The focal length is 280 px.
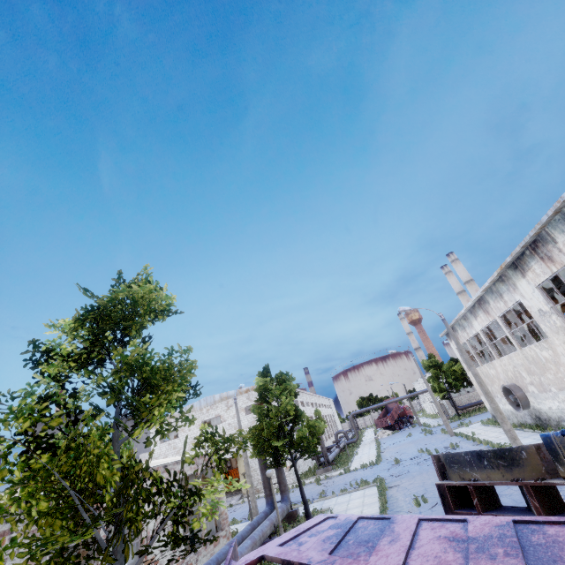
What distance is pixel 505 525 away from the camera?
9.50 ft

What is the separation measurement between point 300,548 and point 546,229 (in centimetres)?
1737

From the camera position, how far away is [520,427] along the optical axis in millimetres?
24062

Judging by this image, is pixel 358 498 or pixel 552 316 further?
pixel 358 498

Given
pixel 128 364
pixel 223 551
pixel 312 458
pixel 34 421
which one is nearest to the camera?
pixel 34 421

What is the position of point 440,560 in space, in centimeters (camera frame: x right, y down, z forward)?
(152, 268, 272)

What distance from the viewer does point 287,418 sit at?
720 inches

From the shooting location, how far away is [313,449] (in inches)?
680

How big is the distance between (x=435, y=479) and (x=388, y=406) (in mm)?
47213

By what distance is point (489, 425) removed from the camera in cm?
2919

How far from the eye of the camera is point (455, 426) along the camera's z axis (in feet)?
118

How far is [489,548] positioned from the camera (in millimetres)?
2596

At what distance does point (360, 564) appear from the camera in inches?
119

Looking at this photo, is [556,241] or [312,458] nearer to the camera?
[556,241]

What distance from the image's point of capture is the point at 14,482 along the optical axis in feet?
14.3

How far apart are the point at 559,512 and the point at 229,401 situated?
3615 centimetres

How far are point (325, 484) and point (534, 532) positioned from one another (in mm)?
28267

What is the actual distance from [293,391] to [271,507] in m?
6.72

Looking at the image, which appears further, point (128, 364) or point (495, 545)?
point (128, 364)

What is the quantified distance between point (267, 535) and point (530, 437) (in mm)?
19453

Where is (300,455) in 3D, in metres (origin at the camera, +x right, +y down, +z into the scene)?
(1.11, 10.62, 17.38)

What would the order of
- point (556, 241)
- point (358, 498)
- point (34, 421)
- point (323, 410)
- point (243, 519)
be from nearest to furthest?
point (34, 421), point (556, 241), point (358, 498), point (243, 519), point (323, 410)

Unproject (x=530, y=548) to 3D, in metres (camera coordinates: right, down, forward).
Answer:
(2.17, 2.34, 2.48)
